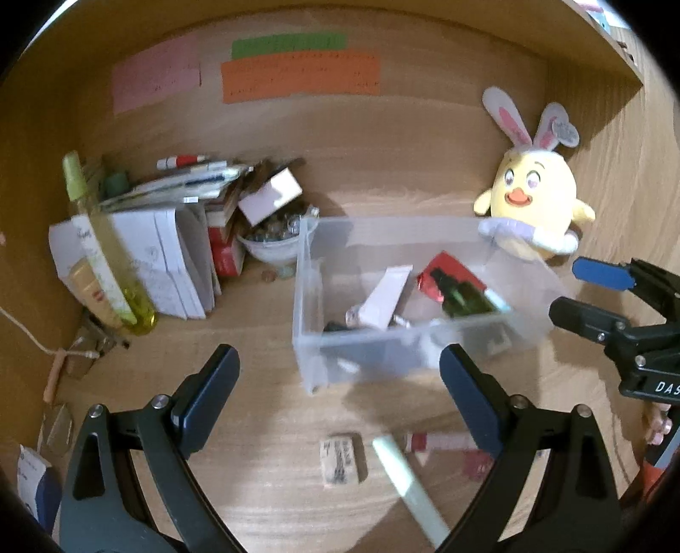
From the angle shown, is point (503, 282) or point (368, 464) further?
point (503, 282)

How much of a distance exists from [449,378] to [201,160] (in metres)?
0.356

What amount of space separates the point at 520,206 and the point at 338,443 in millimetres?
360

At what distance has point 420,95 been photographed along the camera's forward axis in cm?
29.3

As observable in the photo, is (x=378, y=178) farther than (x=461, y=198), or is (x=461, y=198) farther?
(x=461, y=198)

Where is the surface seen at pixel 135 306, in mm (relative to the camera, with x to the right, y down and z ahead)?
(-232, 35, 228)

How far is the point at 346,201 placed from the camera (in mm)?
383

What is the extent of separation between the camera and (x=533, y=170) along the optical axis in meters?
0.270

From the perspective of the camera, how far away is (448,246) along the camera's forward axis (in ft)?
1.031

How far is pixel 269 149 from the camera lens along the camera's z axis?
1.041ft

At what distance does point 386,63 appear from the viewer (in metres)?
0.260

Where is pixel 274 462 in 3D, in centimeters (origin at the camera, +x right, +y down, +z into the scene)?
(-4.9, 14.0, 15.4)

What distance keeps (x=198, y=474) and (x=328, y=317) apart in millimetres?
201

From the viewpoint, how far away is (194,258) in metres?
0.238

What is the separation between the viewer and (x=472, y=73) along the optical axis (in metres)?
0.268

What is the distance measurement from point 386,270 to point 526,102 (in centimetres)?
39.9

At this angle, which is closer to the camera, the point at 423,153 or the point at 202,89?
the point at 202,89
